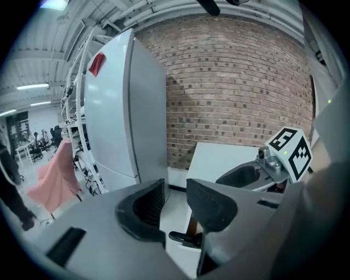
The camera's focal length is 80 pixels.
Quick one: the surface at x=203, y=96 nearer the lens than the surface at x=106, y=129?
no
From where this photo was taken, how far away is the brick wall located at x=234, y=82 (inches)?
23.7 inches
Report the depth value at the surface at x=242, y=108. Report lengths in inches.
25.6 inches
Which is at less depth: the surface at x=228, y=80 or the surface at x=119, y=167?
the surface at x=119, y=167
